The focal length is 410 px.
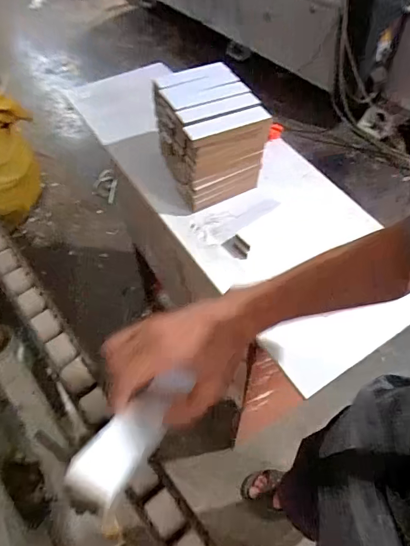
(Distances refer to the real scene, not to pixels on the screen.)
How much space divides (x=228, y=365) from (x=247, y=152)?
1.549ft

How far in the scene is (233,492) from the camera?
119.5 centimetres

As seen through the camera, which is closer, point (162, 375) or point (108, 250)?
point (162, 375)

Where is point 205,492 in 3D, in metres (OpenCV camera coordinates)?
(0.003, 0.615, 1.181)

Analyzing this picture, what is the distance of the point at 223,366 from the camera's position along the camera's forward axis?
0.376m

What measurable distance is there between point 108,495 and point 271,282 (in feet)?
0.754

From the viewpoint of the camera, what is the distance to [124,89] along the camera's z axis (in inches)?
40.40

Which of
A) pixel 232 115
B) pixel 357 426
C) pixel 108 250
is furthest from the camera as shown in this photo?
pixel 108 250

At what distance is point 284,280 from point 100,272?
4.767 ft

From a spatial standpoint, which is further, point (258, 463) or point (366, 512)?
point (258, 463)

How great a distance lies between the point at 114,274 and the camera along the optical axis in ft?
5.813

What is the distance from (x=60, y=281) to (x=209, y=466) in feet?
3.301

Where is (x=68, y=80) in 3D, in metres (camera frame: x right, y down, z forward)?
(-0.873, -1.236, 2.581)

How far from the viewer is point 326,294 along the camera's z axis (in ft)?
1.367

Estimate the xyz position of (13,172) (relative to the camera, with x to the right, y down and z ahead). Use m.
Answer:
(-0.845, -0.446, 1.807)

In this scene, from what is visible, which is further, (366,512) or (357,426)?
(357,426)

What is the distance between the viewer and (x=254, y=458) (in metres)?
1.215

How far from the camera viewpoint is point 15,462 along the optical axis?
0.612 m

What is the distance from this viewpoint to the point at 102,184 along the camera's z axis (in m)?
1.950

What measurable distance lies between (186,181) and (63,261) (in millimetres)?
1166

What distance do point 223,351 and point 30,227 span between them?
5.104ft

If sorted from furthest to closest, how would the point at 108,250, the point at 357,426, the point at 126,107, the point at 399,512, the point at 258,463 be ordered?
1. the point at 108,250
2. the point at 258,463
3. the point at 126,107
4. the point at 357,426
5. the point at 399,512

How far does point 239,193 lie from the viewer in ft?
2.668
